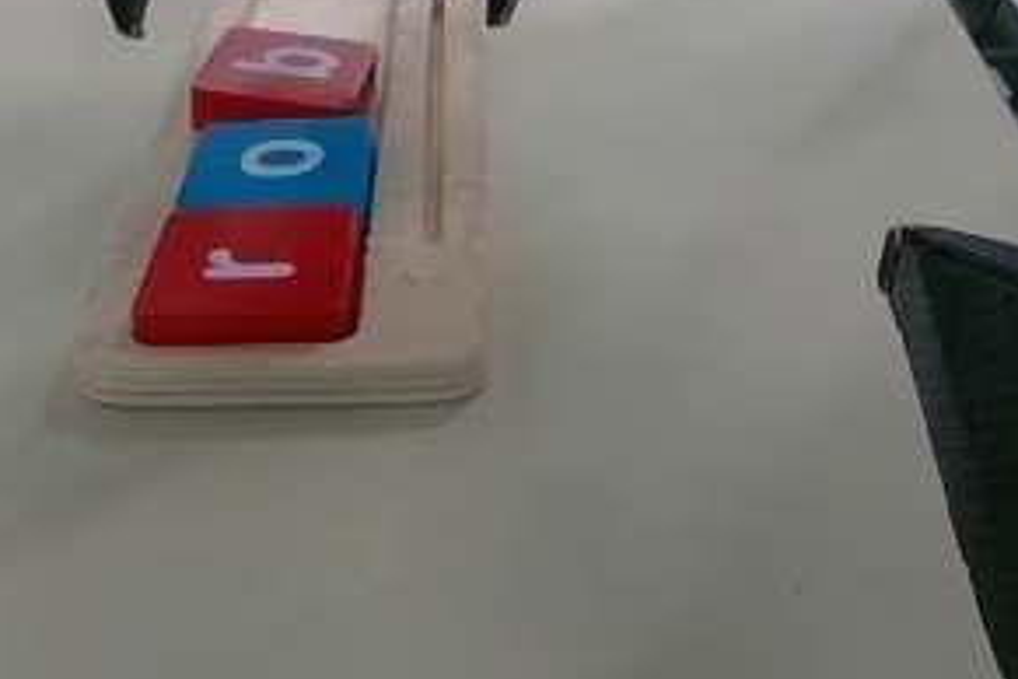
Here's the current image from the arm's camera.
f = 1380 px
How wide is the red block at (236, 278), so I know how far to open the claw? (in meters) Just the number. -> 0.034
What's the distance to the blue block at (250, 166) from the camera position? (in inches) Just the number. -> 9.8
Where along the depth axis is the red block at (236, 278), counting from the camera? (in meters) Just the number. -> 0.219
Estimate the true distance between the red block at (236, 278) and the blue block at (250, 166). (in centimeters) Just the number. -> 3.4
